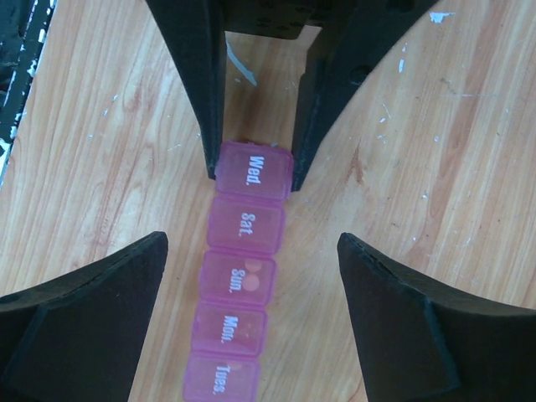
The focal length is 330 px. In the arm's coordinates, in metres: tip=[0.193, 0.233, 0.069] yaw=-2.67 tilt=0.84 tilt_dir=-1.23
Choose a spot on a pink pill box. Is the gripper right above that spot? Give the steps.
Pink pill box: pixel (213, 378)
Where the gripper would land: (247, 234)
Offset right in the image: about -0.018 m
Offset up in the image: about -0.079 m
Image right, in the arm's axes = (cos(yaw), sin(yaw)) = (cos(-2.67), sin(-2.67)) = (-0.891, -0.454)
Image up, in the arm's axes = (-sin(yaw), cos(yaw)) = (0.454, -0.891)
Move = offset right * image right + offset up * image up = -0.018 * (-0.891, -0.454) + (-0.079) * (0.454, -0.891) = (-0.020, 0.079) m
Goal = tip + move = (0.193, 0.233) + (-0.020, 0.079) = (0.173, 0.312) m
Length of the move = sqrt((-0.020)^2 + 0.079^2) = 0.081 m
Lined up (within 0.02 m)? 0.081 >= 0.02, so no
